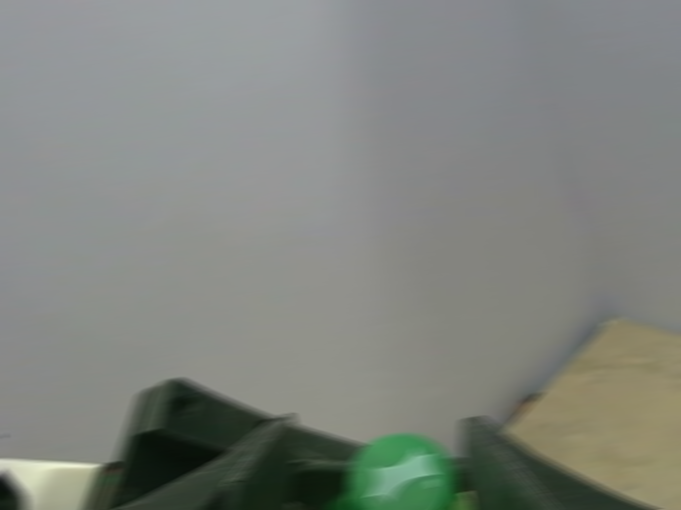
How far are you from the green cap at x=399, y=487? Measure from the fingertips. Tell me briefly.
Measured at the fingertips, my distance to the green cap at x=399, y=487 is 1.5cm.
